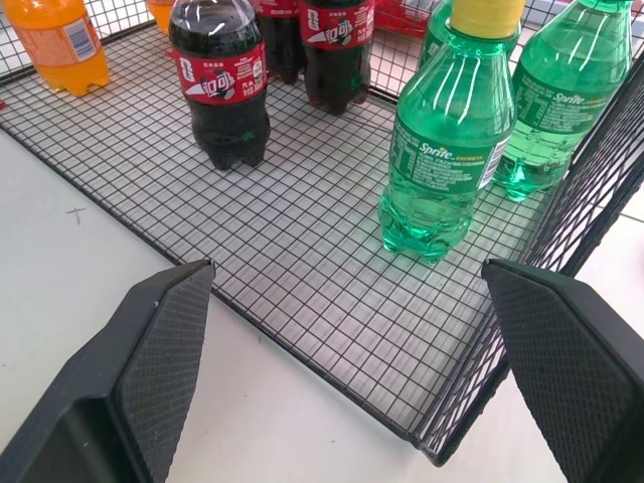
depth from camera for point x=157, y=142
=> around 347 mm
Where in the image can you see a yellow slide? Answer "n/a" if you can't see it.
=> n/a
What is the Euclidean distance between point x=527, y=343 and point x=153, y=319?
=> around 76 mm
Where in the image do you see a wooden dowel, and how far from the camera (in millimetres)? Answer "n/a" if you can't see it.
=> n/a
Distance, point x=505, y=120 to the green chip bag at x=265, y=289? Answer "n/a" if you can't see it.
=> n/a
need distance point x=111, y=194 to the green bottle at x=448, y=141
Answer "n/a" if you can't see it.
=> around 247 mm
